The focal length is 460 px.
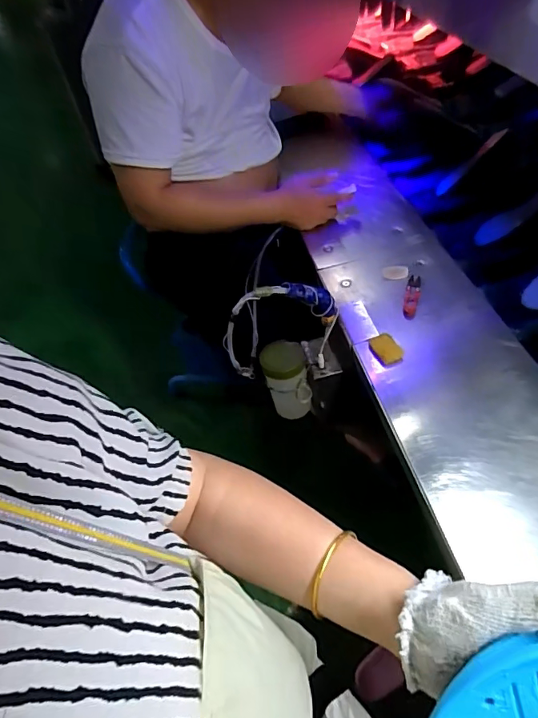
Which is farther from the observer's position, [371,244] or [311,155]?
[311,155]

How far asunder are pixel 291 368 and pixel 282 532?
1.444ft

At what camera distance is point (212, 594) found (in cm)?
26.6

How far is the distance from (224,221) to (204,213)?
0.04 m

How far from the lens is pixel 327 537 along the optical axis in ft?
1.10

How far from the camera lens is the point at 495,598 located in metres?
0.25

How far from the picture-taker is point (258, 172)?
3.220 ft

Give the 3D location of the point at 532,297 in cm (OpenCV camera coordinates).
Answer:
(46.6, -10.9, 77.3)

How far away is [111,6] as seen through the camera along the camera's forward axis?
71.3cm

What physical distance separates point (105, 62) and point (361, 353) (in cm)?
61.6

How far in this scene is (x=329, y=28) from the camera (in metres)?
1.20

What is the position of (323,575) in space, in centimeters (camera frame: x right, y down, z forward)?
(3.9, 14.6, 32.1)

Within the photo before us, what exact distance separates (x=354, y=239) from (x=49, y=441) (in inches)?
30.47

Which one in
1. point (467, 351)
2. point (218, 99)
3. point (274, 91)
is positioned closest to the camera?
point (467, 351)

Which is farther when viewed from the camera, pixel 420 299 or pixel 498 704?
pixel 420 299

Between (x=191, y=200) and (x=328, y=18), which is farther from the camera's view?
(x=328, y=18)

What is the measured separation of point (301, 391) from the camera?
0.80m

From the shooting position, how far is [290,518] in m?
0.35

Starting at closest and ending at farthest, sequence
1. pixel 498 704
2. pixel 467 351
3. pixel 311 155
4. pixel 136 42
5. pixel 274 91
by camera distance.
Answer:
pixel 498 704 → pixel 467 351 → pixel 136 42 → pixel 274 91 → pixel 311 155

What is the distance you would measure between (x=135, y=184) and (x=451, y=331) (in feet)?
2.04

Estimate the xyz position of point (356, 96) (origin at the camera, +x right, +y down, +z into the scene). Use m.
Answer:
(0.217, -0.642, 1.089)

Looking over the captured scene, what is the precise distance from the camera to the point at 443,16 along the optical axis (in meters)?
0.76

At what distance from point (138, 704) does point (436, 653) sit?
0.17 metres
